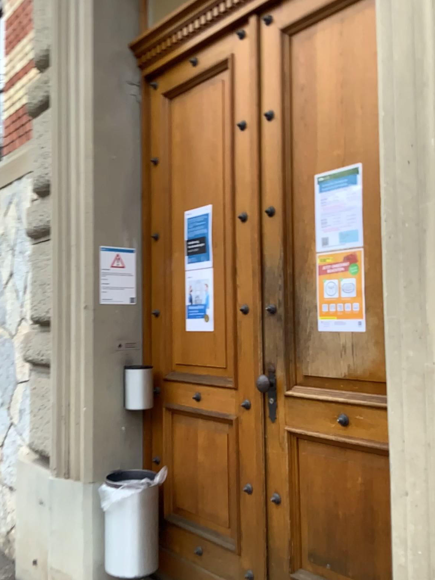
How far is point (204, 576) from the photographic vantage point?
2.77 meters

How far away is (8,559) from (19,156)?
2676 millimetres

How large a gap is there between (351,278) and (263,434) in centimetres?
74

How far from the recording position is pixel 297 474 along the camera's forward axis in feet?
7.79

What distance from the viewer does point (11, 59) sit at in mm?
4555

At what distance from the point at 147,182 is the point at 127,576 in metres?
1.93

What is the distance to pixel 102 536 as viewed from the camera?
2.79 meters

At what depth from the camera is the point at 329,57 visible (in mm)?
2291

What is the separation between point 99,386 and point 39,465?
77 centimetres

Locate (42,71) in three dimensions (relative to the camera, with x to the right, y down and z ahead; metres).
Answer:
(-1.12, -1.39, 3.77)

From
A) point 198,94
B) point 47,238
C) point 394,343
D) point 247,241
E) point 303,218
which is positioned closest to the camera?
point 394,343

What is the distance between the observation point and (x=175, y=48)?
2967 millimetres

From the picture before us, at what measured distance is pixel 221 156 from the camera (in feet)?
8.99

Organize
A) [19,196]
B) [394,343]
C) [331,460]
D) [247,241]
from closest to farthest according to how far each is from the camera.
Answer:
[394,343]
[331,460]
[247,241]
[19,196]

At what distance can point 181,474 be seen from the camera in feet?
9.65

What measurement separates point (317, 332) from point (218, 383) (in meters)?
0.62

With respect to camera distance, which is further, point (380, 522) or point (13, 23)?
point (13, 23)

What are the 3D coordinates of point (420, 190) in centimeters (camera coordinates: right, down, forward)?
(50, -25, 151)

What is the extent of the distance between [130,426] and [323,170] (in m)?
1.64

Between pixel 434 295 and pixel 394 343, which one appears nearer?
pixel 434 295

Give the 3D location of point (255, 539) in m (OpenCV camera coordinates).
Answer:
(0.16, 1.04, 2.52)

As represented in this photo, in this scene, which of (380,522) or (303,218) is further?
(303,218)

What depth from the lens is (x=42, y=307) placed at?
344 centimetres
